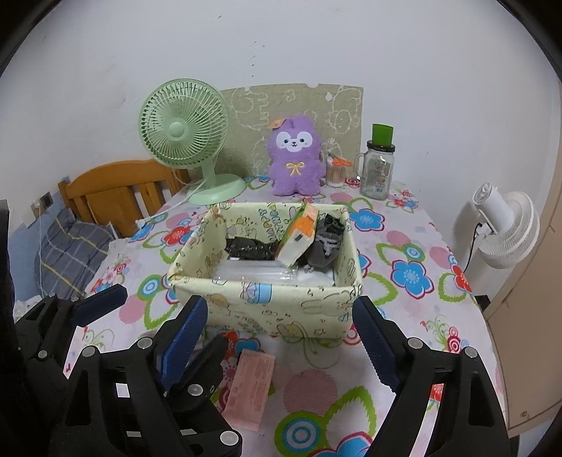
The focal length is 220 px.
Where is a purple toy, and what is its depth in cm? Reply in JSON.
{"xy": [297, 168], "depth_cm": 49.7}
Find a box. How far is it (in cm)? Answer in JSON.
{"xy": [274, 310], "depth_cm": 20.1}
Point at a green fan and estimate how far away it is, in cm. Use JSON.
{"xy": [184, 118], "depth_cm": 35.8}
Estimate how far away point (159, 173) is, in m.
0.647
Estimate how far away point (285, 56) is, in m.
0.422
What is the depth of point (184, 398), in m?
0.067
